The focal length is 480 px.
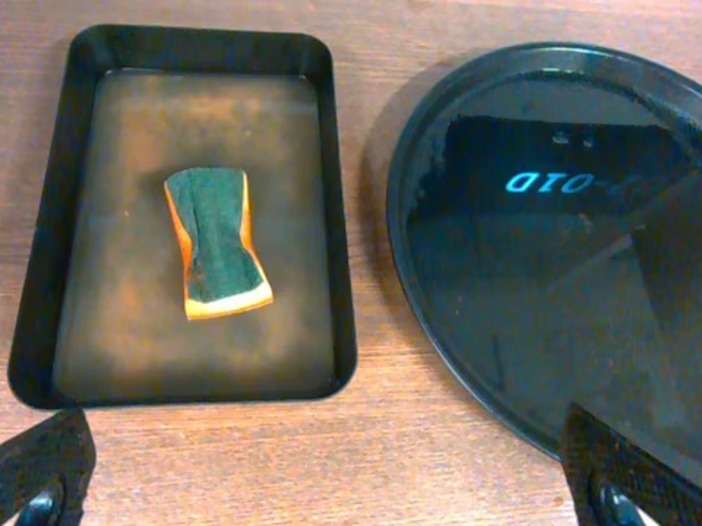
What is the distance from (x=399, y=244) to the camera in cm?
32.5

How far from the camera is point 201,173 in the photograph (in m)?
0.310

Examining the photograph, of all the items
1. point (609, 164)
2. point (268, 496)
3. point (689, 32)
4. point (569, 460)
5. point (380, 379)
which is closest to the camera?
point (569, 460)

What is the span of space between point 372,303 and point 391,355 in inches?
1.50

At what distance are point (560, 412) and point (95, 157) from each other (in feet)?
1.211

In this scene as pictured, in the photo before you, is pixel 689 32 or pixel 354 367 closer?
pixel 354 367

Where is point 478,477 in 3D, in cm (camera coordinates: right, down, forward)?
(7.9, 13.3, 29.7)

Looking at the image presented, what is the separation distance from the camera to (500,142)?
1.313 feet

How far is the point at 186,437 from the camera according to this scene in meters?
0.276

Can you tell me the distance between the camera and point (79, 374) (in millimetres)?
278

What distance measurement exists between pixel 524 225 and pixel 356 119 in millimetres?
158

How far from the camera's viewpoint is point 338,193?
323mm

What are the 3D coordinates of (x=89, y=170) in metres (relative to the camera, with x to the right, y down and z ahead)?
(-0.187, -0.067, 0.330)

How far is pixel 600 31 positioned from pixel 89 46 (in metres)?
0.467

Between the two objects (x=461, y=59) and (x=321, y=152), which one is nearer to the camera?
(x=321, y=152)

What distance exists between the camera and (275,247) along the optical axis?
13.05 inches

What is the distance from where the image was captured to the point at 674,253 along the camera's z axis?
0.387m

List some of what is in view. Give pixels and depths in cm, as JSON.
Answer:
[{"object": "pan", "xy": [51, 263], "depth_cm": 28.4}]
